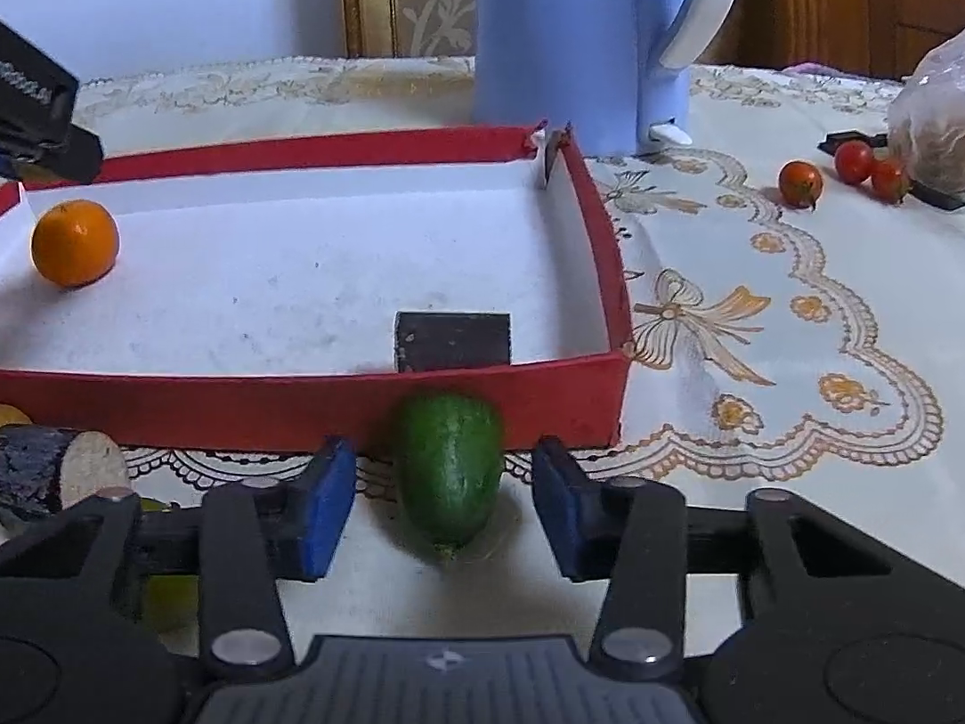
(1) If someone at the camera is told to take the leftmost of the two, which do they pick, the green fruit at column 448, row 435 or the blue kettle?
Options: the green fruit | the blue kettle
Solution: the green fruit
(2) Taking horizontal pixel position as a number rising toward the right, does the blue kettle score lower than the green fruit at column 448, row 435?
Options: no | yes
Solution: no
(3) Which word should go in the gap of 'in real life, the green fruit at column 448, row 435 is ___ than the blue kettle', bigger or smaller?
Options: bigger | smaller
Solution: smaller
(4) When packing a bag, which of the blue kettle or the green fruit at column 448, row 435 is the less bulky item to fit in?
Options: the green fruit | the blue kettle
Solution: the green fruit
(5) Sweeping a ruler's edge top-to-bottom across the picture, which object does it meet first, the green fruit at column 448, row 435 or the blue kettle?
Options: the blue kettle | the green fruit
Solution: the blue kettle
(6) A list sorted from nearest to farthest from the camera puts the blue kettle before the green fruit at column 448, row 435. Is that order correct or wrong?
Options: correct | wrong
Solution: wrong
